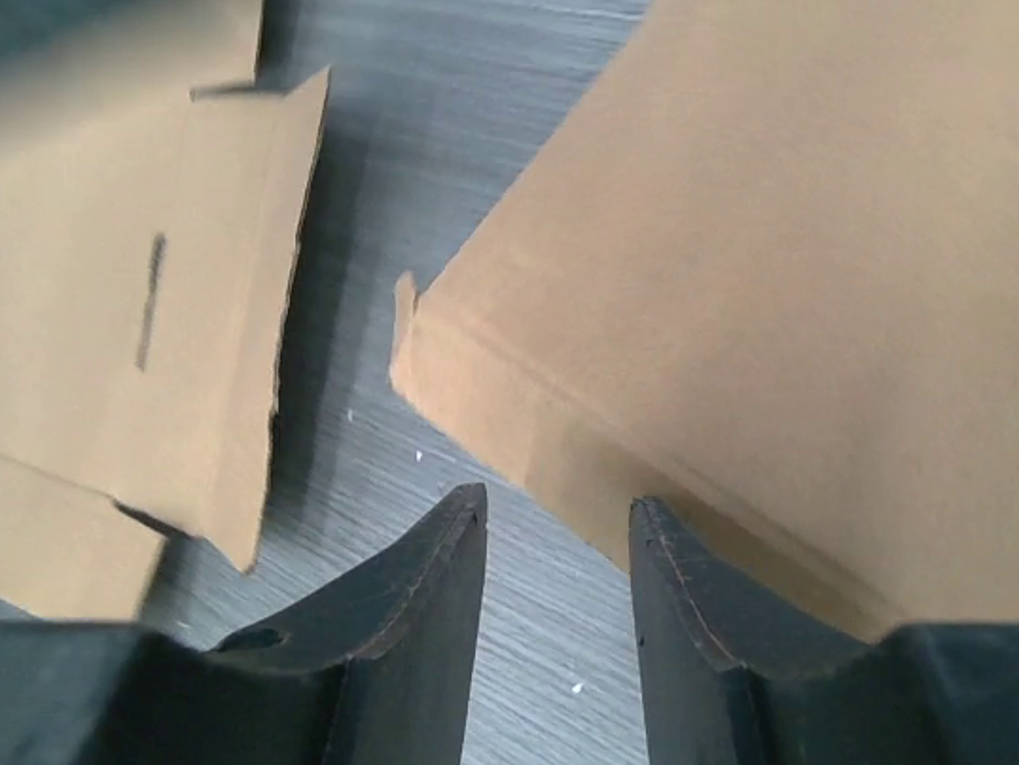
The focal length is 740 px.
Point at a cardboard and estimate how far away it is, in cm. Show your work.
Pixel: (131, 231)
Opposite edges: (143, 86), (143, 591)
Apparent size = 591 - 86 = 505 px
Real size ~ 22.4 cm
Distance = focal length * real size / apparent size = 740 * 22.4 / 505 = 32.8 cm
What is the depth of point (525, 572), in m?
0.241
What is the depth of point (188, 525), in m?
0.301
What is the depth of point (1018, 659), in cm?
3.4
